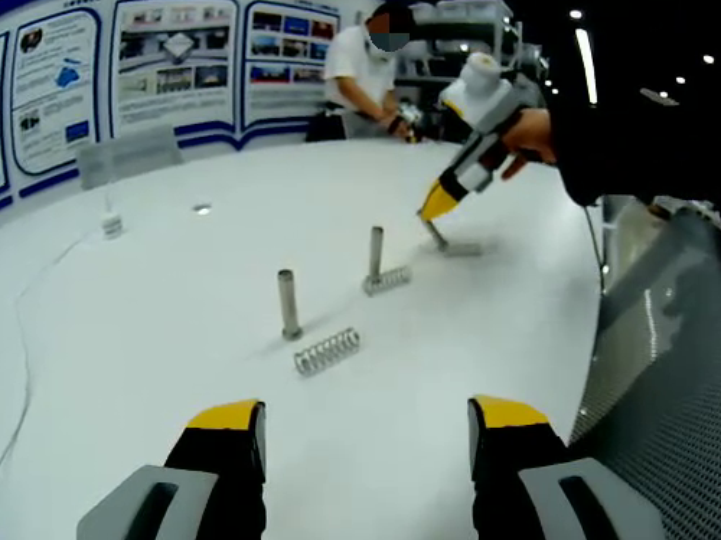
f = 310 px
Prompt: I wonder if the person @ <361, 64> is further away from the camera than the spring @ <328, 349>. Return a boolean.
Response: true

